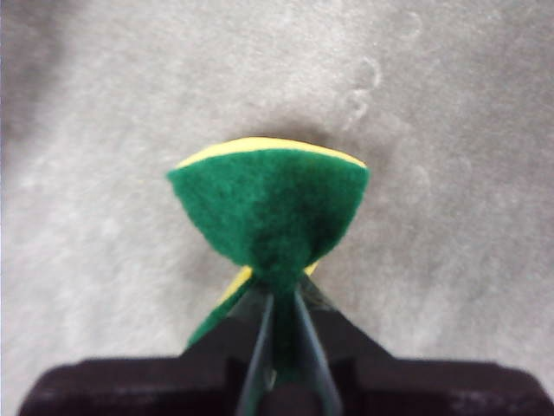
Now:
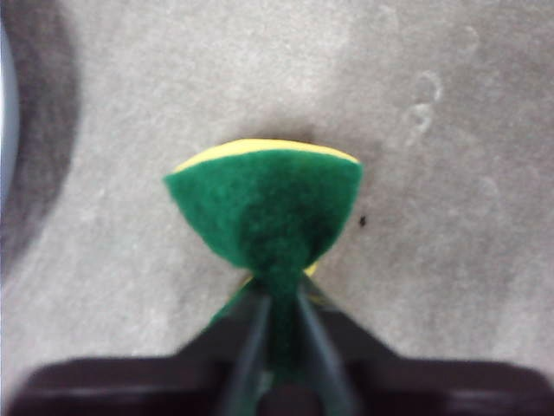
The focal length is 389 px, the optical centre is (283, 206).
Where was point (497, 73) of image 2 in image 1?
[438, 61]
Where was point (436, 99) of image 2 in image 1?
[375, 85]
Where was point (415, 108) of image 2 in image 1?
[354, 94]
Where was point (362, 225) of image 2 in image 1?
hidden
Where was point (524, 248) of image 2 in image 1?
[451, 238]
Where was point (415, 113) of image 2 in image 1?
[353, 98]
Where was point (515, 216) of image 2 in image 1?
[445, 206]
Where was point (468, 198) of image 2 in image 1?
[400, 186]
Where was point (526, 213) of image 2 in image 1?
[456, 204]
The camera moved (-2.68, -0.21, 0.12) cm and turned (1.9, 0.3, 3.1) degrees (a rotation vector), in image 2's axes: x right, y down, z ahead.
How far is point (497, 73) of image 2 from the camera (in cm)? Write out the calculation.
Same point in image 1: (438, 61)
Lens distortion: small
Corrected for the turn = (438, 61) rotated by (-1.9, -0.3, -3.1) degrees = (426, 68)
Disparity in x = 426 - 497 = -71 px
Pixels from centre = 426 - 283 = 143 px
Depth = (focal length * move right - pixels from centre * move ahead) / disparity = (389 * (-2.68) - 143 * 0.12) / (-71) = (-1042.52 - 17.16) / (-71) = -1059.68 / (-71) = 14.9 cm
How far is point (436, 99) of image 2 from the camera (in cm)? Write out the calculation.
Same point in image 1: (375, 85)
Lens distortion: small
Corrected for the turn = (375, 85) rotated by (-1.9, -0.3, -3.1) degrees = (366, 94)
Disparity in x = 366 - 436 = -70 px
Pixels from centre = 366 - 283 = 83 px
Depth = (focal length * move right - pixels from centre * move ahead) / disparity = (389 * (-2.68) - 83 * 0.12) / (-70) = (-1042.52 - 9.96) / (-70) = -1052.48 / (-70) = 15.0 cm
